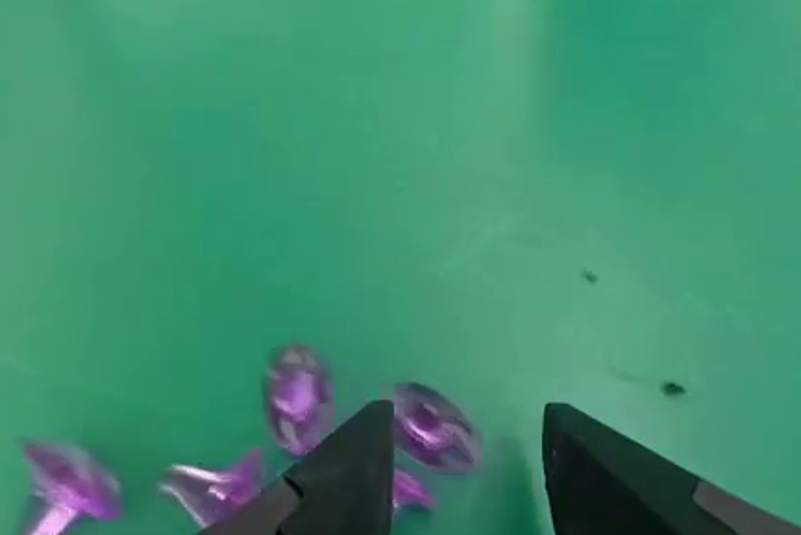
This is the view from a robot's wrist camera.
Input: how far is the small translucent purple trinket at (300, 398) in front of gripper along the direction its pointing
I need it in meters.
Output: 0.022m.
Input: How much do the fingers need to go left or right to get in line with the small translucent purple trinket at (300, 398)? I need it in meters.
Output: 0.035m left.
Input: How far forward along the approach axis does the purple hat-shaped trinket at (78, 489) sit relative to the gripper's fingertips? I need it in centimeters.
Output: 1.0cm.
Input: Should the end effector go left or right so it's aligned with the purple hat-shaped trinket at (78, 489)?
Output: Left.
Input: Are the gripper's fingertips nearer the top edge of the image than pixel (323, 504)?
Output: Yes.
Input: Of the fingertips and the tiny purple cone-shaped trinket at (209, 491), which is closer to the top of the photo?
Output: The fingertips.
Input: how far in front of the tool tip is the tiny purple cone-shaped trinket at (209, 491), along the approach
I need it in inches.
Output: 0.4in.
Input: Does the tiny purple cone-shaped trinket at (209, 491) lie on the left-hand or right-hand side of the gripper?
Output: Left.
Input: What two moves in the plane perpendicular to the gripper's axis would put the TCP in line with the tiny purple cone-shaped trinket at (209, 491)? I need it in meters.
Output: 0.053m left, then 0.021m down.
